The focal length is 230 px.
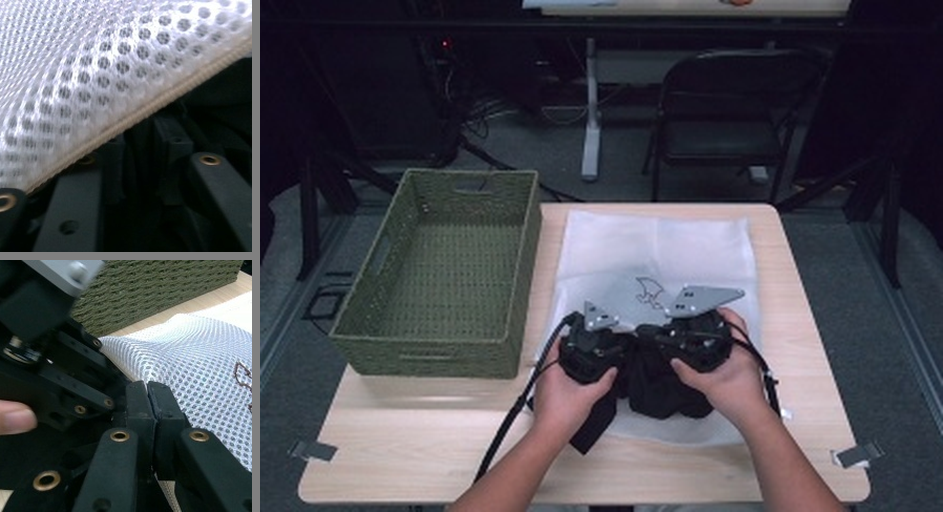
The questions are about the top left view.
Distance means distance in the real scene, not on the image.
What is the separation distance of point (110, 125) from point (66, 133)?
14mm

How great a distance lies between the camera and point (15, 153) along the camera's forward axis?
0.073 meters

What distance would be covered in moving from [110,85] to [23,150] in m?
0.037

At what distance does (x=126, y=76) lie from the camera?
8.3cm

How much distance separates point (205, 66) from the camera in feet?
0.256

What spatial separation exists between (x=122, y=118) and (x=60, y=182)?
27mm

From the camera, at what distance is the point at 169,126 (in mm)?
91

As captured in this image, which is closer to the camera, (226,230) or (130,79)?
(226,230)

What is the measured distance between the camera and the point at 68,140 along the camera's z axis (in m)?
0.070

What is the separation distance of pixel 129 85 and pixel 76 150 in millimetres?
31

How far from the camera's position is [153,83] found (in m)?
0.077

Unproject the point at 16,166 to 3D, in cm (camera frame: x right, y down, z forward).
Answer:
(-3.6, 1.3, 7.3)

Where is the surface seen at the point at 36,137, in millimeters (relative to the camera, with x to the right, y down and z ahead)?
(-29, 4, 72)

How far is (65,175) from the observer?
6.7 centimetres

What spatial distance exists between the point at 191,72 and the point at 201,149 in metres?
0.029

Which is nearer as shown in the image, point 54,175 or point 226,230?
point 226,230

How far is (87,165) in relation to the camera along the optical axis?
0.072 m

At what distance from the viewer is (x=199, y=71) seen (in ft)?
0.252

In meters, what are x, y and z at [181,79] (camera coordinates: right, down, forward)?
(0.018, -0.015, 0.074)
